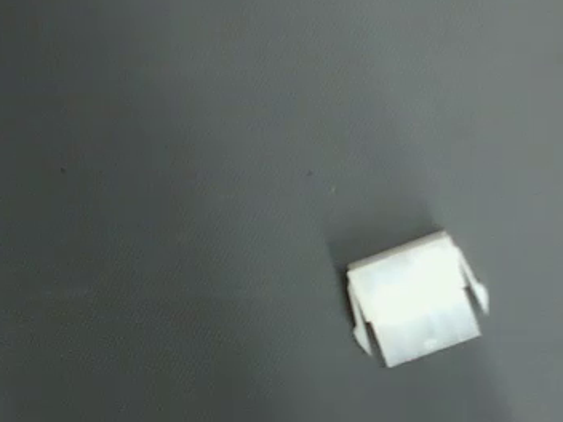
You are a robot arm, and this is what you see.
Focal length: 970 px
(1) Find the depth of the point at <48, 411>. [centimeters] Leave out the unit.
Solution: 22.6
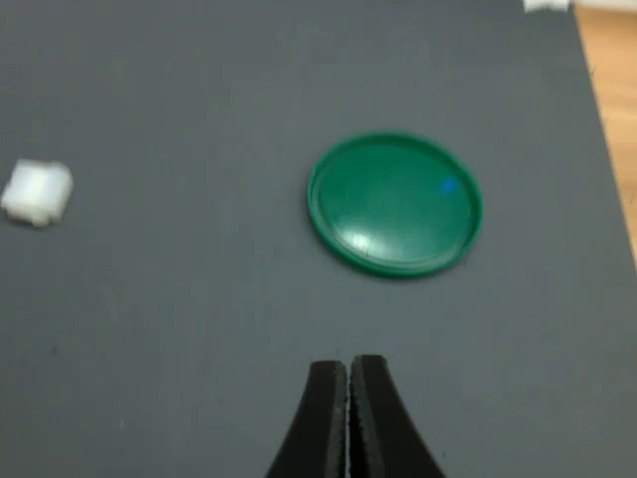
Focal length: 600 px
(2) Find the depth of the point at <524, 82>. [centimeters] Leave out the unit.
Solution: 36.6
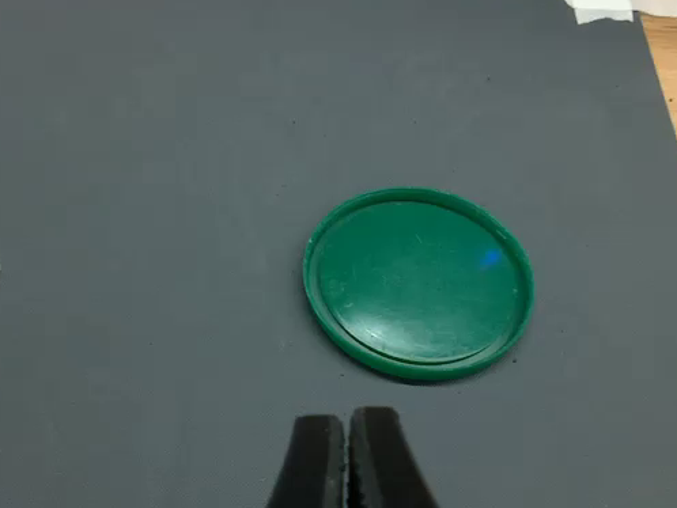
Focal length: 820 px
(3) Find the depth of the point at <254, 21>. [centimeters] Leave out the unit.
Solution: 42.3
